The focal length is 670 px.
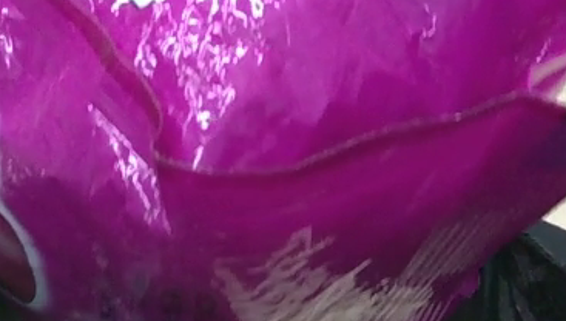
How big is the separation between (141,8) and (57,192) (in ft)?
0.07

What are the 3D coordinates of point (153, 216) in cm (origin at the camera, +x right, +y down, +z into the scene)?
(-1.4, 0.6, 7.0)

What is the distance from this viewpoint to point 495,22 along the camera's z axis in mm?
78

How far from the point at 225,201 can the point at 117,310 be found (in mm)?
23

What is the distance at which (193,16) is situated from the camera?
0.234 feet

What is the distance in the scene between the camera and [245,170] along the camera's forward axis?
67mm

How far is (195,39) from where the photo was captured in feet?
0.23

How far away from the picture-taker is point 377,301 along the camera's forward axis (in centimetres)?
8.9

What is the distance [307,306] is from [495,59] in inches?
1.41

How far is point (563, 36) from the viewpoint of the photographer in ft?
0.27

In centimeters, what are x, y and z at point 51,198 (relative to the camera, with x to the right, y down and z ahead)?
(-2.6, 0.4, 7.5)

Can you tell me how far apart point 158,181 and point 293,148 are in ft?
0.05

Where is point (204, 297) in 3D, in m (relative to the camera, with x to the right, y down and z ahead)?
(-0.009, 0.015, 0.075)

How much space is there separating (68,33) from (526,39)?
0.05 metres

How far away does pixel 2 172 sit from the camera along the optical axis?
0.258 ft

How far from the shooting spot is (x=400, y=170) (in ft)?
0.23

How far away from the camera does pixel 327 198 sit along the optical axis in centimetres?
7.0

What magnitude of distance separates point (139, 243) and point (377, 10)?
0.118 ft
